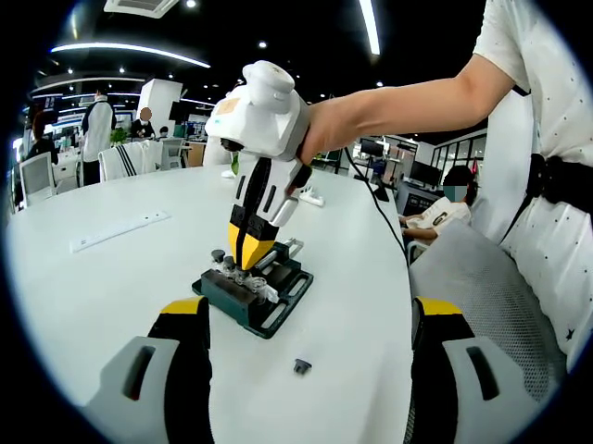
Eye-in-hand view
Looking at pixel (x=269, y=87) and pixel (x=436, y=277), the one further back is pixel (x=436, y=277).
When pixel (x=261, y=144) and pixel (x=249, y=313) are compared by camera distance, the farther is pixel (x=249, y=313).
The photo places pixel (x=360, y=330) at a depth of 9.0 inches.
